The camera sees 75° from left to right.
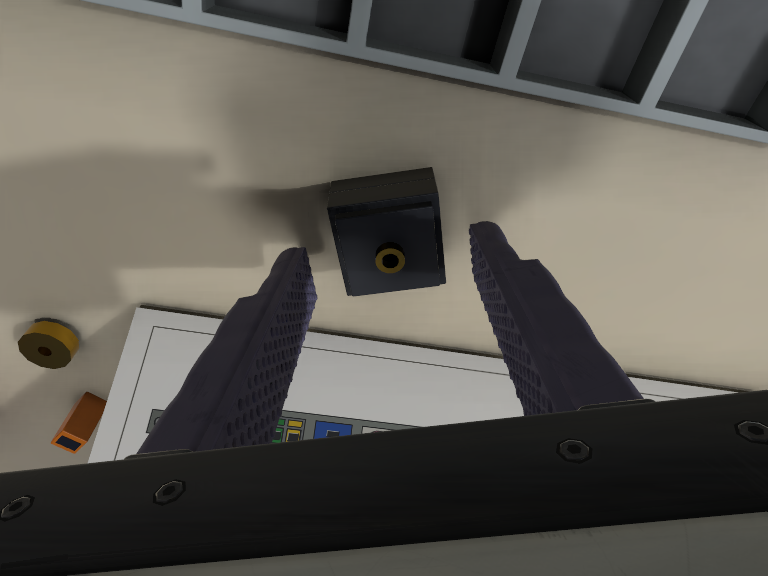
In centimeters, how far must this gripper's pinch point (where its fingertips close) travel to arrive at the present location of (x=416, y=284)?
1.7

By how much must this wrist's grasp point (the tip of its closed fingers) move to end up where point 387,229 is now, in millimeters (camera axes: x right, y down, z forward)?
(-1, -13, -7)

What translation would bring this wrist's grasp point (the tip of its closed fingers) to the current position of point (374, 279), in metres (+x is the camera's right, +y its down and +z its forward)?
(-0.007, 0.007, 0.007)

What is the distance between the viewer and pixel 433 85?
198mm

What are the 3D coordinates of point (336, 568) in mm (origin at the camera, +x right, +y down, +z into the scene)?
(-5, 32, 58)

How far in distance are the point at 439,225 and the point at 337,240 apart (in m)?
0.043

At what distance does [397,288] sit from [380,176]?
1.93 inches

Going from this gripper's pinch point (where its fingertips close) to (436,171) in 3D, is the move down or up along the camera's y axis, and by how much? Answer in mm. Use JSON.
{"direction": "up", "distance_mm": 40}

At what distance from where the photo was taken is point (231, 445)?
0.108 metres

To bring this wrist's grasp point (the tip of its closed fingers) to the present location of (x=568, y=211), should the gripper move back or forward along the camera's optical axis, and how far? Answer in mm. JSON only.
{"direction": "forward", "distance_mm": 24}

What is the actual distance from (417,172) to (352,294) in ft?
0.196

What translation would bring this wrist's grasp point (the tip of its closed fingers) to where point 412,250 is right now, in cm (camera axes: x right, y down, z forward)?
(0.9, -0.5, -0.1)

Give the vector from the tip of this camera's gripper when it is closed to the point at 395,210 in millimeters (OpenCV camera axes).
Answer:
(2, -20, -11)

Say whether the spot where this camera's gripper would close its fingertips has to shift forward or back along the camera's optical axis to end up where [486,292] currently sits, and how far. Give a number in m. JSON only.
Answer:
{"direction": "back", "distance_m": 0.034}

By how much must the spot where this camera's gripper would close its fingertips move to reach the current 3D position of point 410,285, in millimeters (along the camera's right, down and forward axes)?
(9, 10, 10)

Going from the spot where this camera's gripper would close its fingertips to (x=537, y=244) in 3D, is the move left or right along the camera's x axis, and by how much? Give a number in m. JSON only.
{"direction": "right", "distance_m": 0.071}

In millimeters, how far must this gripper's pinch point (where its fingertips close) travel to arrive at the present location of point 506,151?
69

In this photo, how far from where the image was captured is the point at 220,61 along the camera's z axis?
7.56 inches

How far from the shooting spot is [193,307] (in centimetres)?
26.2

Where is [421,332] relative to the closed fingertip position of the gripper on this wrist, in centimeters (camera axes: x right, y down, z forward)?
(1.8, 3.5, 6.7)
